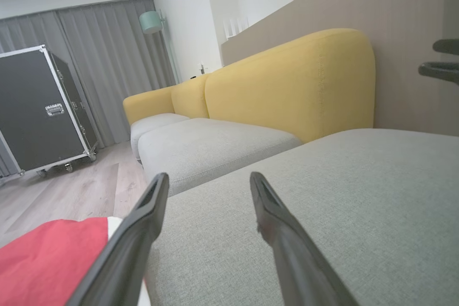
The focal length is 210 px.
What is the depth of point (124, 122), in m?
3.387
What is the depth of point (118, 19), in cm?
306.7
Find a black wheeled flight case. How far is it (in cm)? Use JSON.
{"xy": [29, 110], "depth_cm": 203.6}
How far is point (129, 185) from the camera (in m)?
1.595
